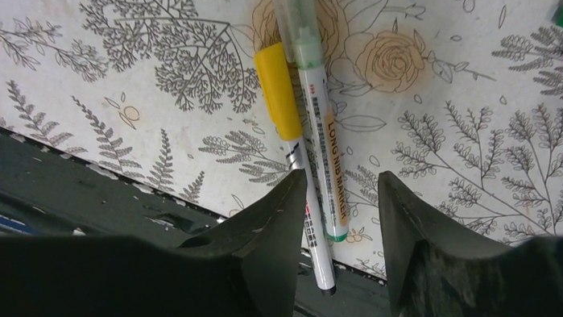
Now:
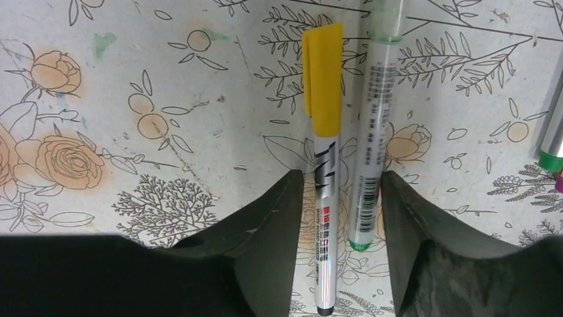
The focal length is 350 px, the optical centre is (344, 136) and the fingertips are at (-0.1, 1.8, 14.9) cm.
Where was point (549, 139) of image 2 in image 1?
out of view
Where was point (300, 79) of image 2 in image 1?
out of view
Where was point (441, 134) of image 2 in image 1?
out of view
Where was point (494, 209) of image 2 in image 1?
[493, 75]
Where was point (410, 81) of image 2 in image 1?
out of view
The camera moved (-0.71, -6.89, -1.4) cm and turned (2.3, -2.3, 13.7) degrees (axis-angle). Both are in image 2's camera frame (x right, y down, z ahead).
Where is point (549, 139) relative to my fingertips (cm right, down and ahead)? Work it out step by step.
Match in image 1: out of view, so can't triangulate
Depth ~ 14.0 cm
Right of the camera = (x - centre x) * depth / focal length = (549 - 344) * 14.0 / 350 = 8.2 cm
Down from the camera = (y - centre y) * depth / focal length = (139 - 136) * 14.0 / 350 = 0.1 cm
Offset = (right, down, depth) - fingertips = (8.2, 0.1, 14.0) - (-0.1, 1.8, 14.9) = (8.3, -1.7, -0.9) cm
Between the fingers? no
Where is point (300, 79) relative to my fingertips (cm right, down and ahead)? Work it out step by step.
Match in image 1: out of view, so can't triangulate
Depth ~ 13.5 cm
Right of the camera = (x - centre x) * depth / focal length = (300 - 344) * 13.5 / 350 = -1.7 cm
Down from the camera = (y - centre y) * depth / focal length = (79 - 136) * 13.5 / 350 = -2.2 cm
Offset = (right, down, depth) - fingertips = (-1.7, -2.2, 13.5) - (-0.1, 1.8, 14.9) = (-1.6, -4.0, -1.4) cm
Between the fingers? no
